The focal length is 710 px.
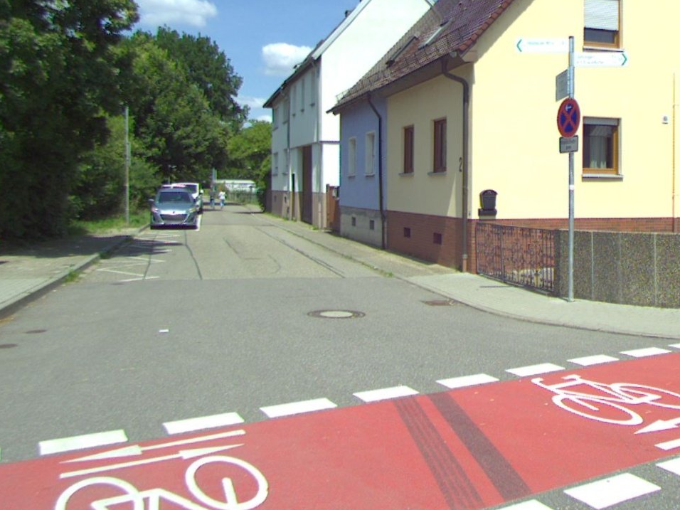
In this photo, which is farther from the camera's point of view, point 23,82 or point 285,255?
point 285,255

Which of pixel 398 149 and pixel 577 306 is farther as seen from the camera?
pixel 398 149

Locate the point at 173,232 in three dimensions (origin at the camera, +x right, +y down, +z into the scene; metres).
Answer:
(-5.83, -0.82, 26.67)

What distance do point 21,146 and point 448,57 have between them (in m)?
11.9

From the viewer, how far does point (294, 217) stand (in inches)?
1400

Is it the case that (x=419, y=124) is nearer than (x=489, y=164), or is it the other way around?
(x=489, y=164)

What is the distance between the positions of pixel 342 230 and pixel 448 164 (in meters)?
10.6

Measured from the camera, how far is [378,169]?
67.7 ft

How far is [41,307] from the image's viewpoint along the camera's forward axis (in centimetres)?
1003

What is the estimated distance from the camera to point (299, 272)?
14.8 metres

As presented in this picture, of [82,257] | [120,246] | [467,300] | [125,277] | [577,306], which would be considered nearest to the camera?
[577,306]

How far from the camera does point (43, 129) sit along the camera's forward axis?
16479 millimetres

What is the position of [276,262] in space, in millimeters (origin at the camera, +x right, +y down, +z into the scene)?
(-1397, 161, 16660)

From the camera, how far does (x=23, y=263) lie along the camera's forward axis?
49.0ft

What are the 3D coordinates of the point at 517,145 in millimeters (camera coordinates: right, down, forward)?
(3651, -2152, 14103)

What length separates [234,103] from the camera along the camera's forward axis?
7627 cm

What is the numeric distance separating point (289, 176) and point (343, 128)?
41.0 ft

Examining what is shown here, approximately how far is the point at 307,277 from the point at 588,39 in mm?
7683

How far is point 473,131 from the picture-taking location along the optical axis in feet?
45.5

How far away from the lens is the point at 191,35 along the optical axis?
2916 inches

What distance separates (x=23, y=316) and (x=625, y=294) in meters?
7.80

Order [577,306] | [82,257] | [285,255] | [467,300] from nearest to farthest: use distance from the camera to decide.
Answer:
[577,306] → [467,300] → [82,257] → [285,255]

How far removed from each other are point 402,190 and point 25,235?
1014 centimetres
